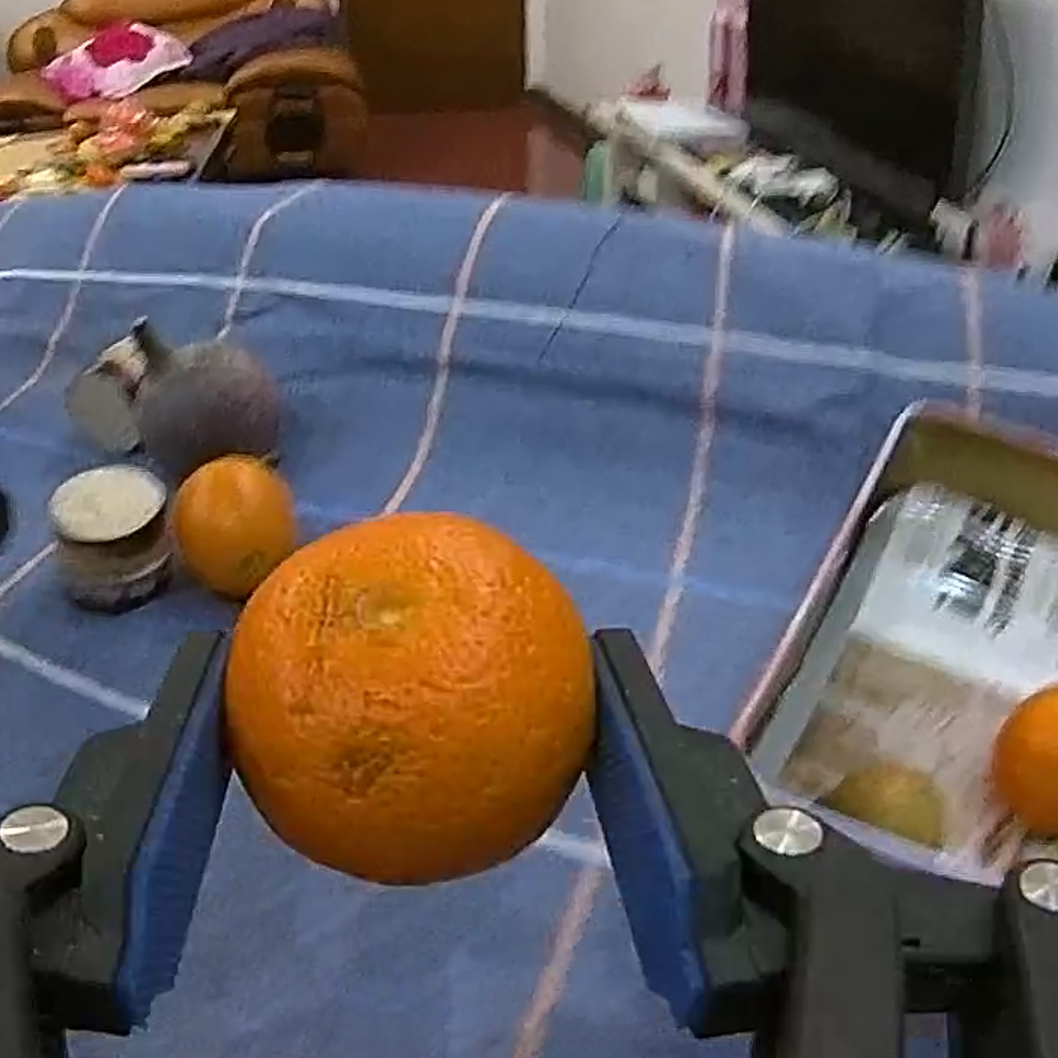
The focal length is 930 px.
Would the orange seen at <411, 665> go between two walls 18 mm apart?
no
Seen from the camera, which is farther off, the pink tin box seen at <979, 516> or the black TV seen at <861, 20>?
the black TV
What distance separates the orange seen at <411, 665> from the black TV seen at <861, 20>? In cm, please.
176.1 cm
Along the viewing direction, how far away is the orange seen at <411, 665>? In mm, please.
94 mm
